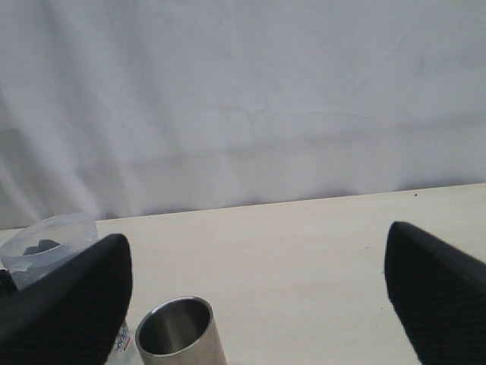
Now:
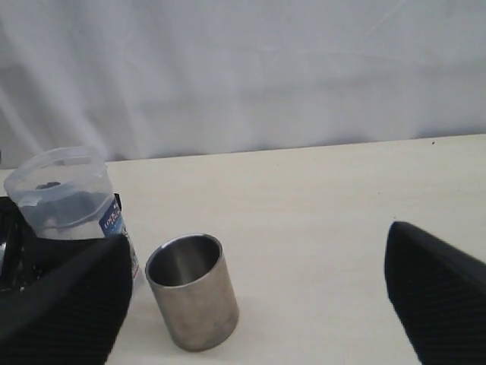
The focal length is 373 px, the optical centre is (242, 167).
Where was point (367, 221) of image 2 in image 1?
[356, 277]
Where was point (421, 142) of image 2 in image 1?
[404, 194]
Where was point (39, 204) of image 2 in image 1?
[29, 269]
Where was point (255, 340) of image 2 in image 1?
out of view
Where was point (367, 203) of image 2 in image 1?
[356, 257]
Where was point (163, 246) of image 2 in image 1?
[153, 311]
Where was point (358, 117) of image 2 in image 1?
[343, 171]
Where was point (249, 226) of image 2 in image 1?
[240, 284]
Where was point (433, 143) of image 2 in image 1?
[415, 195]
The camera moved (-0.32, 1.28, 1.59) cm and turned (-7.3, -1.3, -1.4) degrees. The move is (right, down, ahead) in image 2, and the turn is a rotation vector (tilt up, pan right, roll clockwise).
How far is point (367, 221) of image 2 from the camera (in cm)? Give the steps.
In image 1: (356, 277)
Lens distortion: small
Without the rotation = (356, 277) rotated by (7.3, 1.3, 1.4) degrees = (360, 230)
Shift in y = 230 - 221 = 9 px, too small to triangulate
Depth by eye ≈ 46.3 cm
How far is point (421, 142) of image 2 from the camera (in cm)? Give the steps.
In image 1: (404, 194)
Lens distortion: small
Without the rotation = (404, 194) rotated by (7.3, 1.3, 1.4) degrees = (414, 151)
Shift in y = 151 - 142 = 9 px, too small to triangulate
Depth by eye ≈ 62.2 cm
